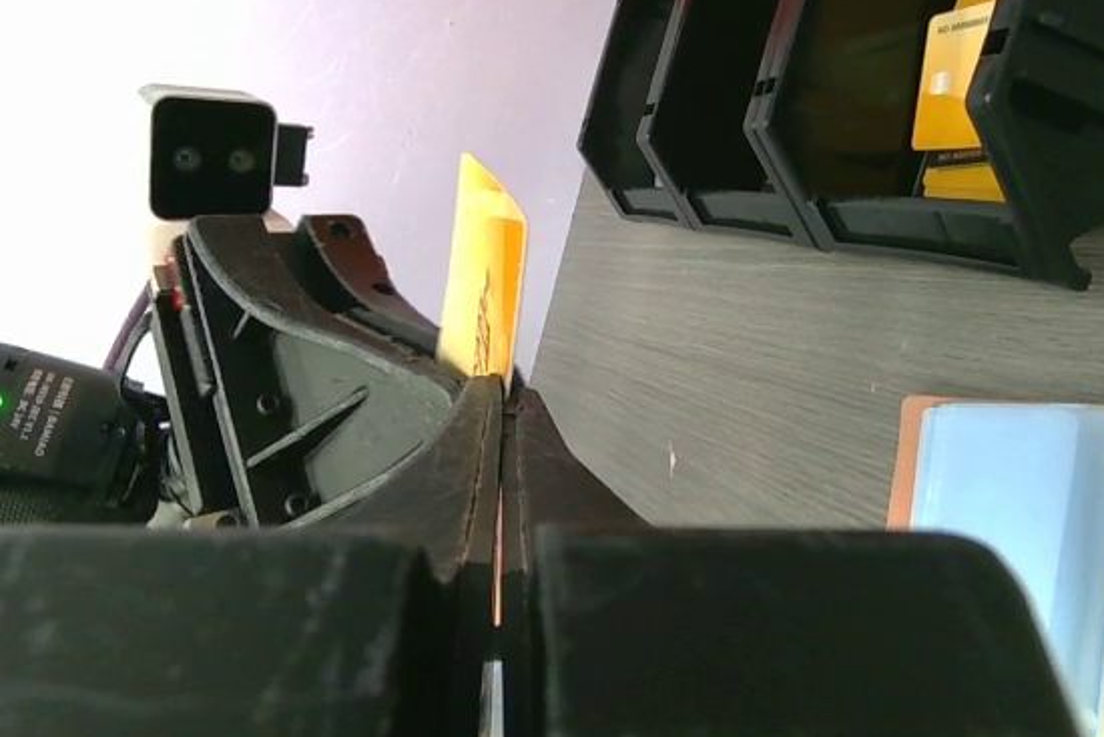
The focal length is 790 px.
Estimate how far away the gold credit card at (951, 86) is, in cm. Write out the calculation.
Physical span ~ 5.4 cm
Edge pixels: (945, 149), (959, 10)
Span in pixels = sqrt((959 - 945)**2 + (149 - 10)**2) = 140 px
Distance from the camera = focal length * physical span / span in pixels = 790 * 5.4 / 140 = 30.5 cm
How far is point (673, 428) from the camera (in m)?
0.48
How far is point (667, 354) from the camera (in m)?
0.52
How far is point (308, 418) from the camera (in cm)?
21.3
